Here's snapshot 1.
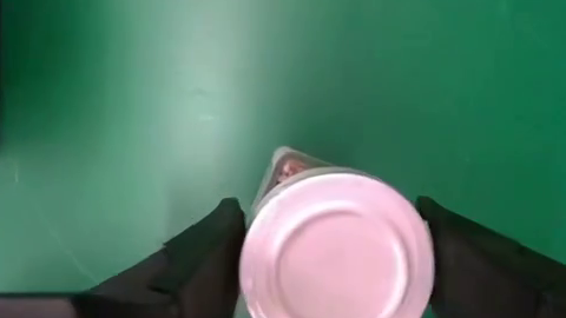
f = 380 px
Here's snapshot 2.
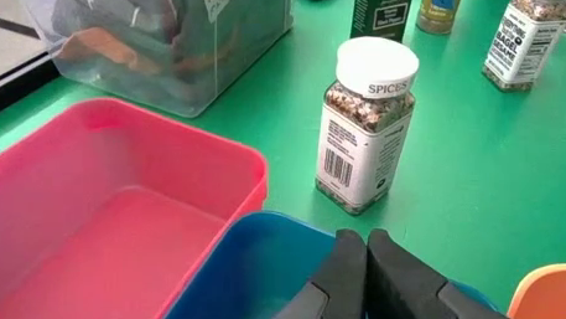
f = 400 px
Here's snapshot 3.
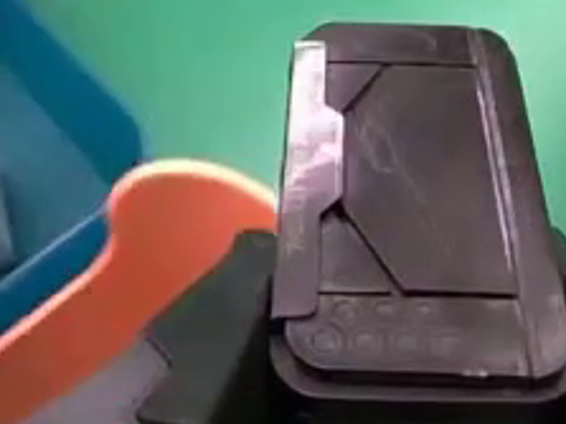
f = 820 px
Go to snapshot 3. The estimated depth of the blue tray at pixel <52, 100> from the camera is 296mm.
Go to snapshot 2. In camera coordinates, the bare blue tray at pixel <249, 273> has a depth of 218mm.
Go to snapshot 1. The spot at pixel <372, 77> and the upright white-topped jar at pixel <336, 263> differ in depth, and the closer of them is the upright white-topped jar at pixel <336, 263>.
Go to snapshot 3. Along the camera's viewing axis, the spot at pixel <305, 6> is 335mm out.
